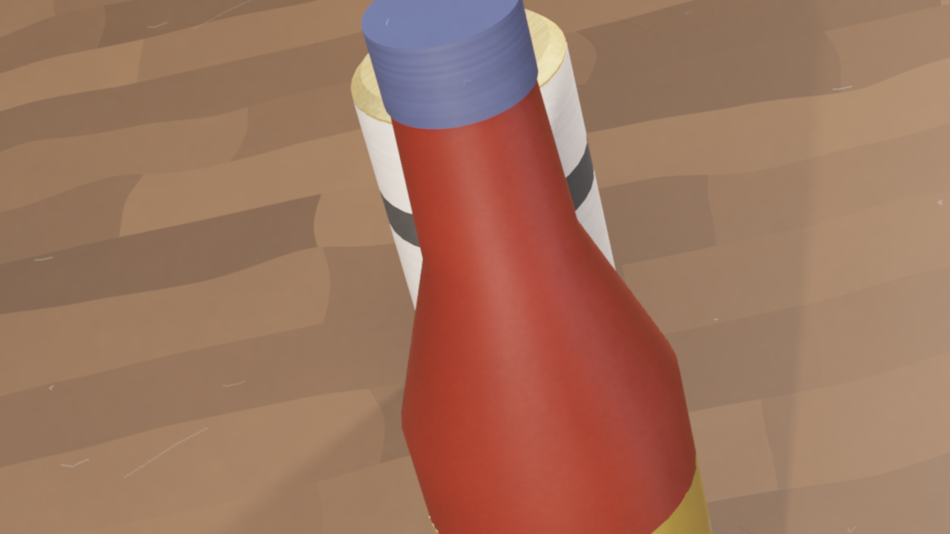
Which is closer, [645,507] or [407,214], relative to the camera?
[645,507]

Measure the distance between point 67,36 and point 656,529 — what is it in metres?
0.603

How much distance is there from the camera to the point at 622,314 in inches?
14.83

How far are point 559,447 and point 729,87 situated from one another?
15.72 inches

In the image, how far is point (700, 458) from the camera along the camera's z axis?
1.887 feet

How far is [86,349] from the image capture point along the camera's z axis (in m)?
0.695

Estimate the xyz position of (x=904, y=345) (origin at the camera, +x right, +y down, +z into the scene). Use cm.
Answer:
(13.6, 2.5, 59.7)

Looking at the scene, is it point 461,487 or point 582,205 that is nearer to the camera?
point 461,487

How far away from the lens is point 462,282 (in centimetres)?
36.3

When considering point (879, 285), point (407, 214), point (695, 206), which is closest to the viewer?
point (407, 214)

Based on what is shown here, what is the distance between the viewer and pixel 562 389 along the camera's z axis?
1.208 ft

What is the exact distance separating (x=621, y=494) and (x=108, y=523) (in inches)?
10.95

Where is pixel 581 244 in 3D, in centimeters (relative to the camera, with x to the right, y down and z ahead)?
(2.1, -0.4, 37.1)

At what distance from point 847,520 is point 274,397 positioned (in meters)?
0.207

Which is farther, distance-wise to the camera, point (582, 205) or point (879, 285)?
point (879, 285)

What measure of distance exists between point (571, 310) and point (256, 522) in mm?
256

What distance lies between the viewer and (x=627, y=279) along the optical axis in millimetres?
658

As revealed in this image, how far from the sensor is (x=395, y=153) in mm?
551

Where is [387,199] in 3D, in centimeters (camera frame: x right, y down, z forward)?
(-2.7, -2.1, 57.2)

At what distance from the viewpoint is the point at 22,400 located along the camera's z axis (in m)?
0.677

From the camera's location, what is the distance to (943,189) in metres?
0.660

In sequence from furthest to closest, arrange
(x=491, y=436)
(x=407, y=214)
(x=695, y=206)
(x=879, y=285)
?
(x=695, y=206), (x=879, y=285), (x=407, y=214), (x=491, y=436)

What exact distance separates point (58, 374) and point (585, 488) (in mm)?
357
